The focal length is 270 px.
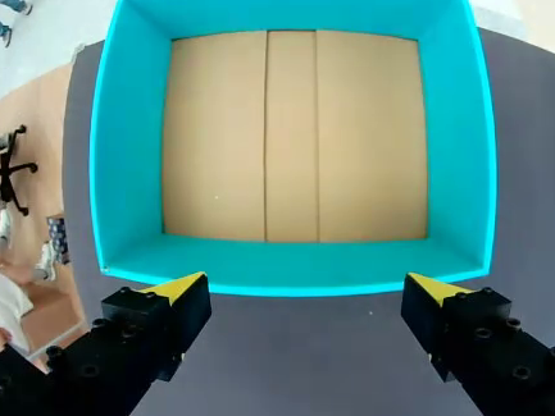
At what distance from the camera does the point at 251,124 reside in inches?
12.88

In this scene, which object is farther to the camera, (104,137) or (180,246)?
(180,246)

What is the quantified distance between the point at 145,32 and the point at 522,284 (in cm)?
69.8

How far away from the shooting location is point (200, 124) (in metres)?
0.33

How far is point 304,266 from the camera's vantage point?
0.835 ft

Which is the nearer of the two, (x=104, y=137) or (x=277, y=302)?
(x=104, y=137)

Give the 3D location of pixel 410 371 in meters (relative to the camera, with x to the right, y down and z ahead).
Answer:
(0.211, 0.286, 0.356)

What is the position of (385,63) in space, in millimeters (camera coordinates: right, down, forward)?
(139, -188, 298)

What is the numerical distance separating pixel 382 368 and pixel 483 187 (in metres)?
0.33

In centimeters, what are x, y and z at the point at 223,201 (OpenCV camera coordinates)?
(-6.9, -0.7, 34.3)

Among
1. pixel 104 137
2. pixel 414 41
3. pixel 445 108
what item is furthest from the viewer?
pixel 414 41

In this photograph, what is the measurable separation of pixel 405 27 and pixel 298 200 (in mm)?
268

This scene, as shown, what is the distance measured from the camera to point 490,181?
0.18 meters

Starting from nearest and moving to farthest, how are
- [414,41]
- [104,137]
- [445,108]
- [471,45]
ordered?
[471,45], [104,137], [445,108], [414,41]

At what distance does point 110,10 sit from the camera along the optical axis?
0.38m

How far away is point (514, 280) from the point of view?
1.049 ft

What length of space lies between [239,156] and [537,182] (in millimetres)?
481

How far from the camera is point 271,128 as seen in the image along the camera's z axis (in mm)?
325

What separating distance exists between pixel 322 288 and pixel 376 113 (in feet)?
0.75

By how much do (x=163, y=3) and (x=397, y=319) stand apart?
51.4 centimetres

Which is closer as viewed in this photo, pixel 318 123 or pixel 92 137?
pixel 92 137

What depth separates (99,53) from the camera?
0.34 meters

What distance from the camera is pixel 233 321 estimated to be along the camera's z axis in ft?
1.21
